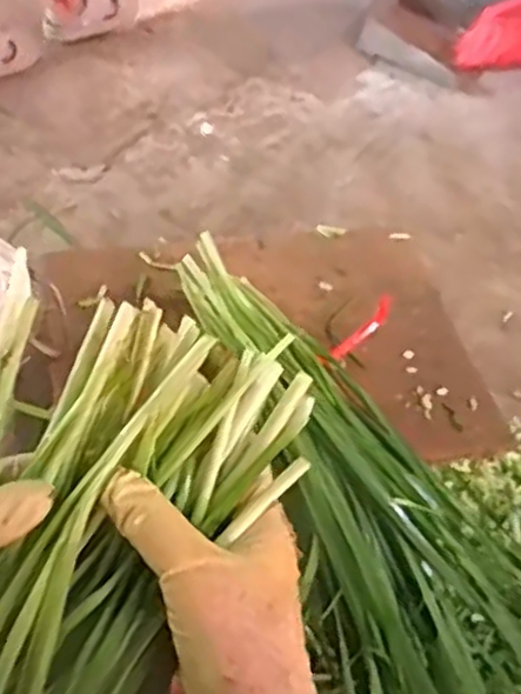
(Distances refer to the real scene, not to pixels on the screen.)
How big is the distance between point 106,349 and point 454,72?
1.524 m

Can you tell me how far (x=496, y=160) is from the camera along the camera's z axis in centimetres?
150.3

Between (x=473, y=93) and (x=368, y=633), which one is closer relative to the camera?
(x=368, y=633)

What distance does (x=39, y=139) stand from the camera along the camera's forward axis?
1.346m

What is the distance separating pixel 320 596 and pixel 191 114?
1040 mm

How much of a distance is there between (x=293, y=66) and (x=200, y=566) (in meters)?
1.459

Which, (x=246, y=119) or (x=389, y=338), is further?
(x=246, y=119)

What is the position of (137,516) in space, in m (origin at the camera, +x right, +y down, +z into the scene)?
(-0.049, 0.067, 0.305)

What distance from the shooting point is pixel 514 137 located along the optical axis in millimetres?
1574

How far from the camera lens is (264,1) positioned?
174.5 centimetres

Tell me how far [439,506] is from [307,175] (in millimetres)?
856

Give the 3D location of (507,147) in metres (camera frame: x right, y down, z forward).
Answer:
(0.453, -0.370, 1.548)

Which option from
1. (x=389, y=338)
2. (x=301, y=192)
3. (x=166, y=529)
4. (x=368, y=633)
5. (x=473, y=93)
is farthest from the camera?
(x=473, y=93)

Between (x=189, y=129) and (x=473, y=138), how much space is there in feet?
1.758

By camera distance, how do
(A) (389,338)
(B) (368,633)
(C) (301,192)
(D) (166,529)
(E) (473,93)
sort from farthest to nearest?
(E) (473,93), (C) (301,192), (A) (389,338), (B) (368,633), (D) (166,529)

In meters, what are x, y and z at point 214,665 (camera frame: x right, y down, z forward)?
(-0.017, 0.116, 0.284)

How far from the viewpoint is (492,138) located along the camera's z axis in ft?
5.133

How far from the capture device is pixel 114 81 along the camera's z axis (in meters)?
1.460

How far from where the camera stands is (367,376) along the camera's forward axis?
0.801m

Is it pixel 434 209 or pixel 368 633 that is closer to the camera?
pixel 368 633

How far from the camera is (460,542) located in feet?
2.296

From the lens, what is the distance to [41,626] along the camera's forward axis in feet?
1.013

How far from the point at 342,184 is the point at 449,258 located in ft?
0.764
